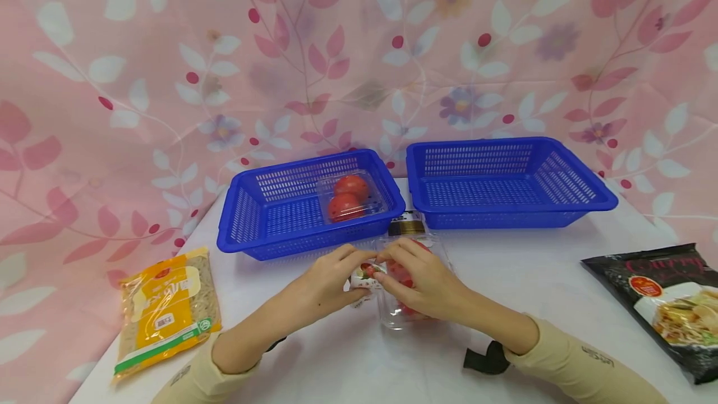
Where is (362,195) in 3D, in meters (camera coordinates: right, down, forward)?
(0.003, -0.016, 0.578)

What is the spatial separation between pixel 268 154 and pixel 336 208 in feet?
1.032

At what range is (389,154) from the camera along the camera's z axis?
0.702 metres

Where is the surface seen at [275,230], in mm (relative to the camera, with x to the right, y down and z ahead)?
(-199, 71, 606)

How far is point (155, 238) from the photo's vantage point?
54.7 centimetres

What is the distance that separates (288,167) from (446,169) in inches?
15.82

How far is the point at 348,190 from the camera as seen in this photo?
570 millimetres

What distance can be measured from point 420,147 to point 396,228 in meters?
0.238

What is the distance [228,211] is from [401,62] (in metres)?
0.486

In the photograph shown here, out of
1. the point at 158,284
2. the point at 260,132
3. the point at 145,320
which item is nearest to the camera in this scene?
the point at 145,320

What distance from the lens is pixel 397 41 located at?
501 millimetres

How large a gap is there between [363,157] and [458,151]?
0.234 meters

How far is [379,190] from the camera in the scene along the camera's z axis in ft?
1.896

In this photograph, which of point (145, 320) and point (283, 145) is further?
point (283, 145)

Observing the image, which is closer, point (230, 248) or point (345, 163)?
point (230, 248)

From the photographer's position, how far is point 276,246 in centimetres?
48.7

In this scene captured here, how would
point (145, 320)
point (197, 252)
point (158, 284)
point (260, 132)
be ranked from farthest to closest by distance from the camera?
point (260, 132) → point (197, 252) → point (158, 284) → point (145, 320)

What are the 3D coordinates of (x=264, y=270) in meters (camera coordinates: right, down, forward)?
(-0.199, 0.154, 0.538)

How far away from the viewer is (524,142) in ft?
2.052

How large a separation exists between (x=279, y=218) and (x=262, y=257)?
0.459ft

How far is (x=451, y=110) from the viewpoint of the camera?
601mm

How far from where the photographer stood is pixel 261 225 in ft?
2.014

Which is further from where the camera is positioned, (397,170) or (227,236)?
(397,170)
